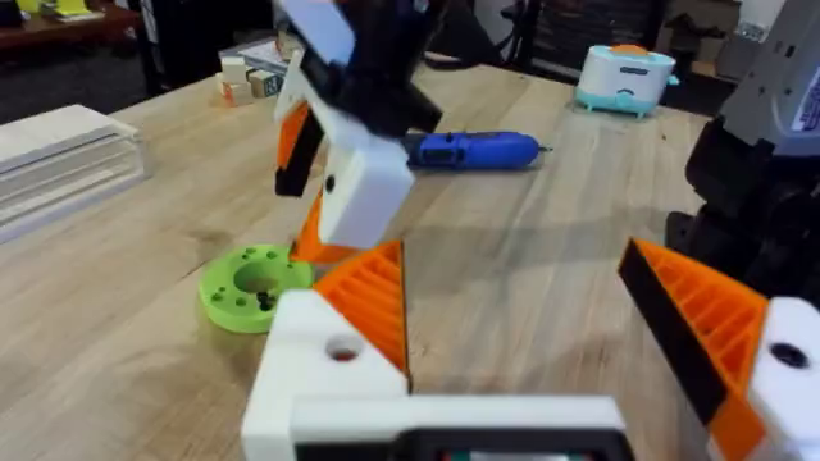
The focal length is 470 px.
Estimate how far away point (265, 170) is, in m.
0.540
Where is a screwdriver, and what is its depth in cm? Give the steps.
Location: (470, 151)
Endpoints: (475, 132), (475, 169)
Size in pixels = 169 − 132 = 37 px
Real size ≈ 4.5 cm
Distance from the camera = focal length × real size / size in pixels = 470 × 4.5 / 37 = 57.2 cm
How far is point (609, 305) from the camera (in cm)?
41.4
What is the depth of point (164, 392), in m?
0.309
